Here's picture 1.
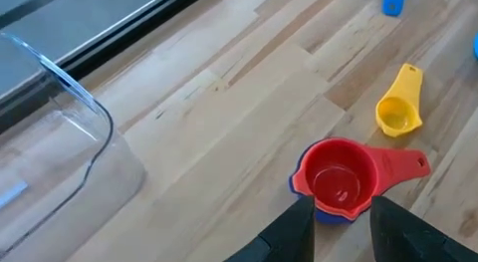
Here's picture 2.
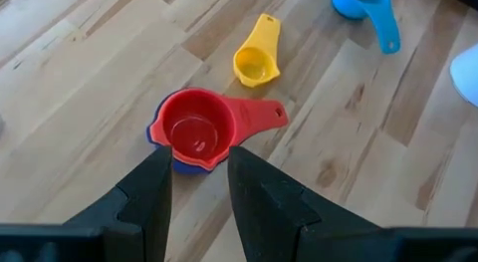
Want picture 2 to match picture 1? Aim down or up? up
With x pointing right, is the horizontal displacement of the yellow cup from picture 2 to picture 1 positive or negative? positive
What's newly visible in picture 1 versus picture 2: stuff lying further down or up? up
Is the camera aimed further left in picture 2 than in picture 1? no
